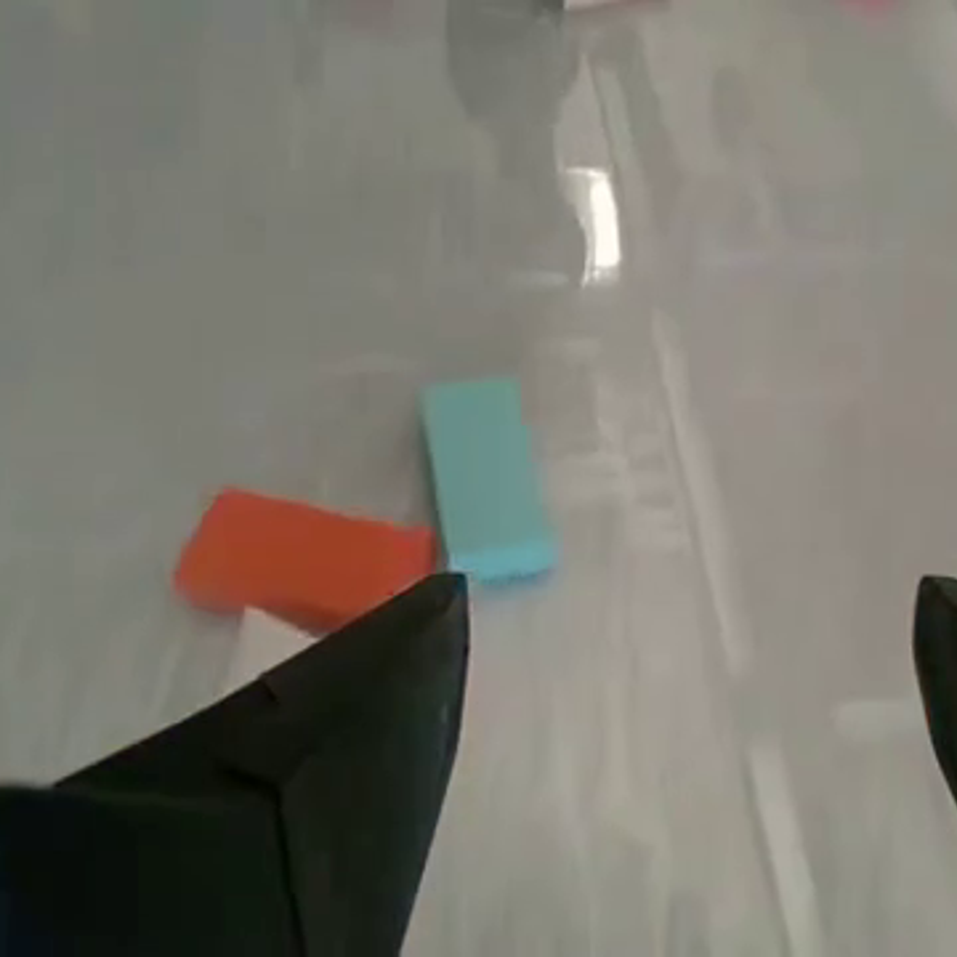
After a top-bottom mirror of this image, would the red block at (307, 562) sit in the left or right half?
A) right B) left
B) left
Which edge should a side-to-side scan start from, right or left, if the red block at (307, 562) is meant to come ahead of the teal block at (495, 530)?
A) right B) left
B) left
